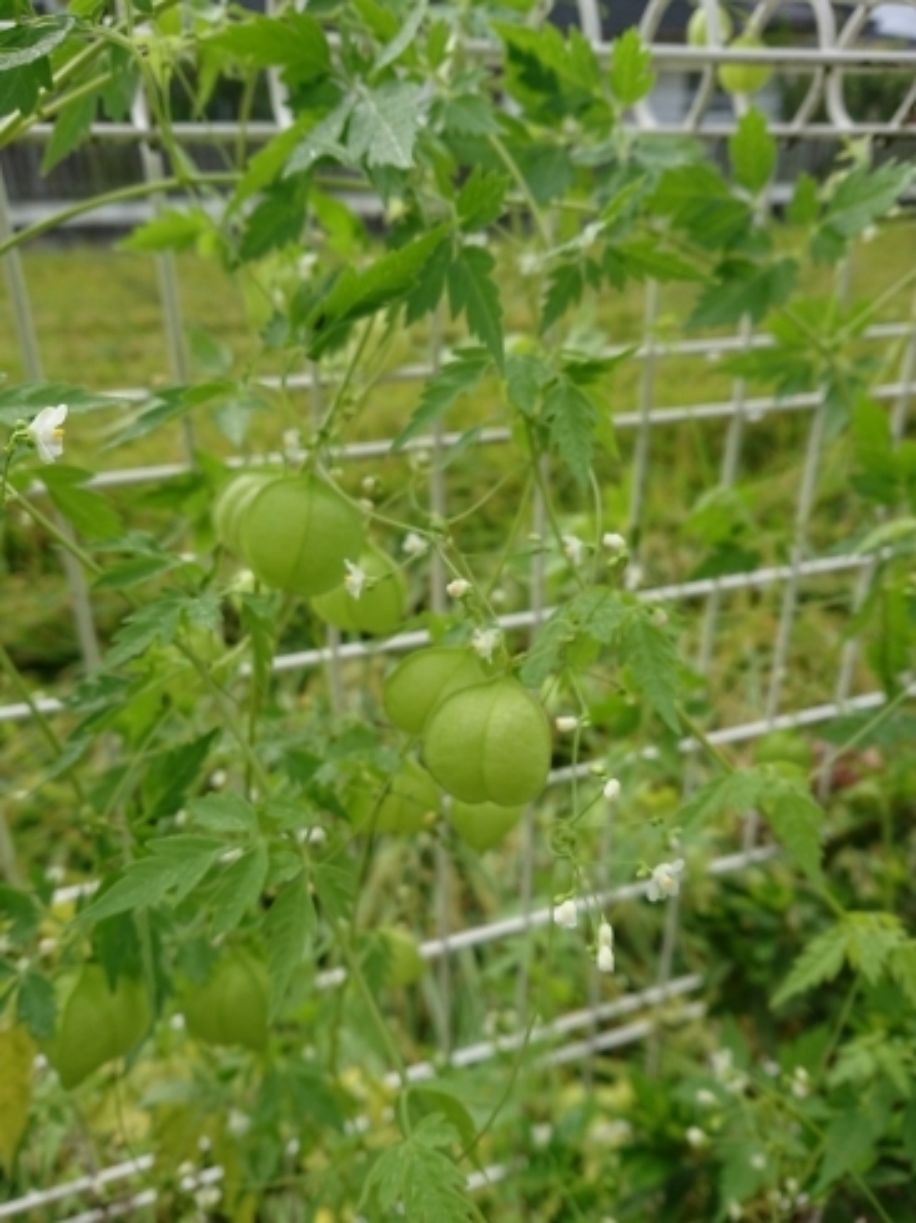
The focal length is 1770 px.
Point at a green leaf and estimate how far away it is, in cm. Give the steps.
Pixel: (155, 877)
Edges: (76, 919), (220, 842)
Size in pixels = √((220 − 76)² + (919 − 842)²) = 163 px
Physical size ≈ 3.5 cm
Depth = focal length × physical size / size in pixels = 1770 × 3.5 / 163 = 38.0 cm
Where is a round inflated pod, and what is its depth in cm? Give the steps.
Pixel: (490, 745)
Edges: (438, 707), (542, 784)
Size in pixels = √((542 − 438)² + (784 − 707)²) = 129 px
Physical size ≈ 2.7 cm
Depth = focal length × physical size / size in pixels = 1770 × 2.7 / 129 = 37.0 cm
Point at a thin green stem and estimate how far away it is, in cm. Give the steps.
Pixel: (373, 1007)
Edges: (340, 924), (408, 1084)
Size in pixels = √((408 − 340)² + (1084 − 924)²) = 174 px
Physical size ≈ 4.2 cm
Depth = focal length × physical size / size in pixels = 1770 × 4.2 / 174 = 42.7 cm
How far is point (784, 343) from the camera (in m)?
0.557
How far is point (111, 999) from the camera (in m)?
0.450
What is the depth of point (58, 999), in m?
0.455
